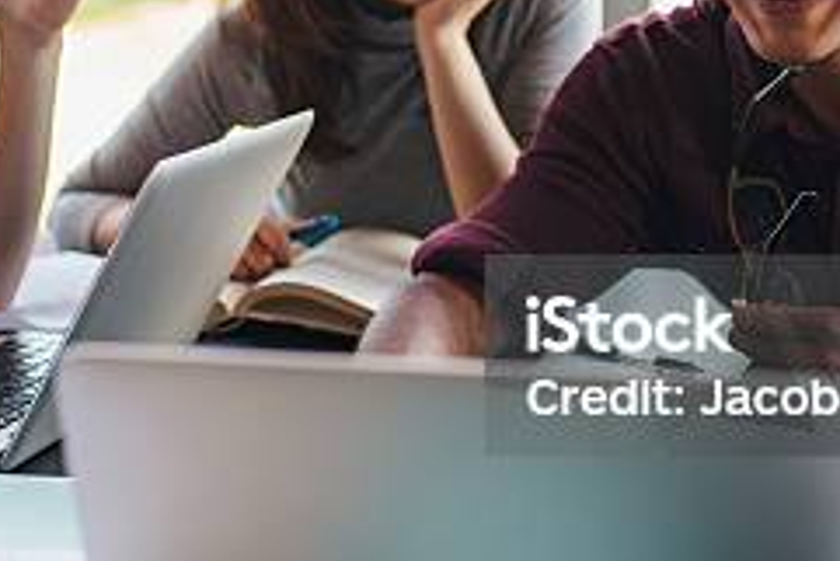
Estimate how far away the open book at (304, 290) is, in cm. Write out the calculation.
Opposite edges: (214, 317), (420, 242)
Physical size ~ 19.8 cm
Size in the image = sqrt((420 - 214)**2 + (317 - 242)**2) = 219 px
Focal length ~ 1930 px
Distance from the camera = focal length * physical size / size in the image = 1930 * 19.8 / 219 = 174.5 cm
